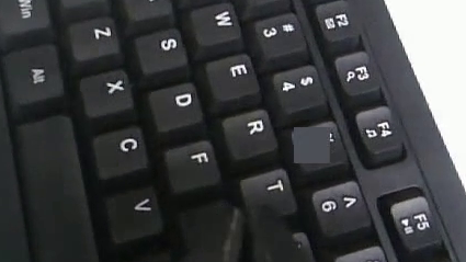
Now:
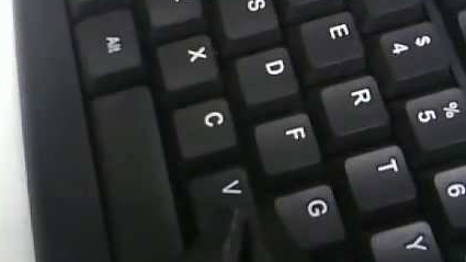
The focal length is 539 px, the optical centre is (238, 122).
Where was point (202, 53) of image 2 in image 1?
[119, 85]
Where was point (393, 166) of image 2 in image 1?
[279, 185]
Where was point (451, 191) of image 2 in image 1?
[324, 206]
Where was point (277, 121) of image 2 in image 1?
[184, 147]
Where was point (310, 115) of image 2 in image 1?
[212, 142]
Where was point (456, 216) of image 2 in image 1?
[328, 227]
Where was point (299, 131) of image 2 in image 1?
[203, 155]
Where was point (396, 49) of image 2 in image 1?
[285, 87]
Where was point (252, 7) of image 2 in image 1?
[165, 46]
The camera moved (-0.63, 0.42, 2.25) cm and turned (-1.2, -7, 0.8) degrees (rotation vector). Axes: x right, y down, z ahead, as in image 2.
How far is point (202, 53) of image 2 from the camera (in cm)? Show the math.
In image 1: (119, 85)
Lens distortion: small
Without the rotation = (119, 85) rotated by (1.2, 7, -0.8) degrees = (186, 76)
Disparity in y = 76 - 53 = 23 px
Pixels from centre = 76 - 122 = -46 px
Depth = (focal length * move down - pixels from centre * move ahead) / disparity = (539 * 0.42 - (-46) * 2.25) / 23 = (226.38 - (-103.5)) / 23 = 329.88 / 23 = 14.3 cm
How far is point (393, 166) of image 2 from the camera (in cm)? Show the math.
In image 1: (279, 185)
Lens distortion: small
Without the rotation = (279, 185) rotated by (1.2, 7, -0.8) degrees = (347, 173)
Disparity in x = 347 - 393 = -46 px
Pixels from centre = 347 - 238 = 109 px
Depth = (focal length * move right - pixels from centre * move ahead) / disparity = (539 * (-0.63) - 109 * 2.25) / (-46) = (-339.57 - 245.25) / (-46) = -584.82 / (-46) = 12.7 cm
